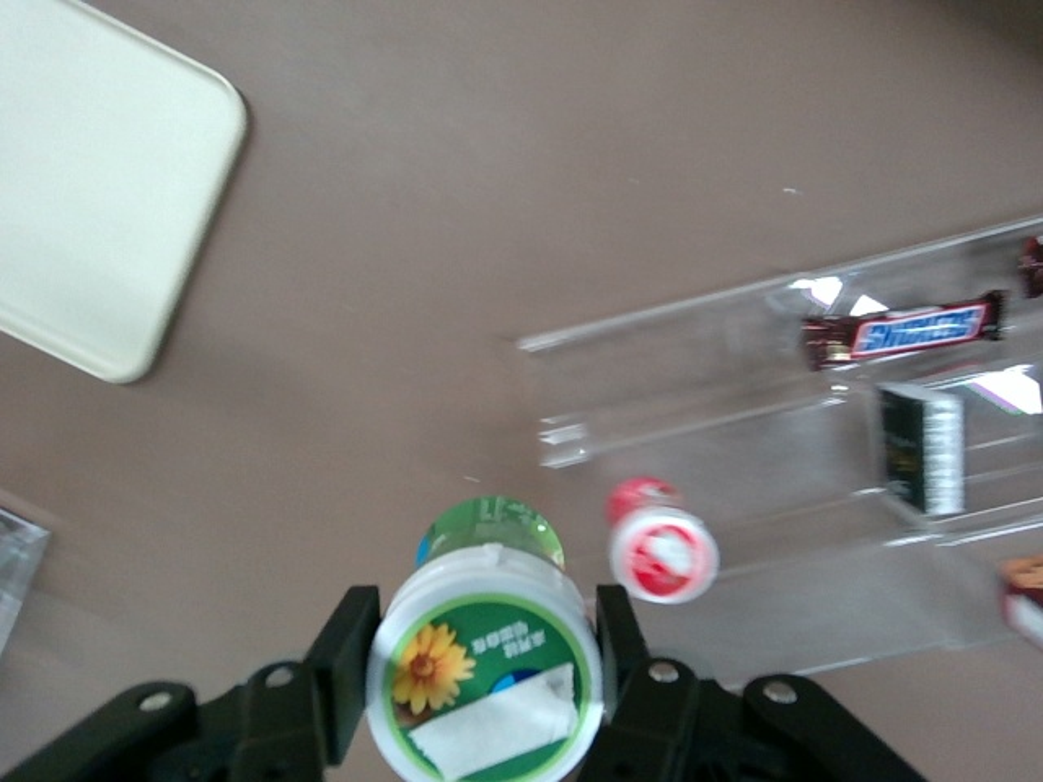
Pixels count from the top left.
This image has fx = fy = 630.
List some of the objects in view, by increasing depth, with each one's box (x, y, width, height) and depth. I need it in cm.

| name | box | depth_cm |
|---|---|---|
| red white bottle | [606, 476, 113, 128] | 36.2 |
| black white small box | [878, 383, 87, 133] | 37.8 |
| brown red snack package | [802, 290, 205, 80] | 47.1 |
| white rectangular tray | [0, 0, 246, 383] | 50.1 |
| clear plastic tray | [518, 218, 525, 466] | 52.1 |
| clear plastic tray | [0, 508, 49, 144] | 55.5 |

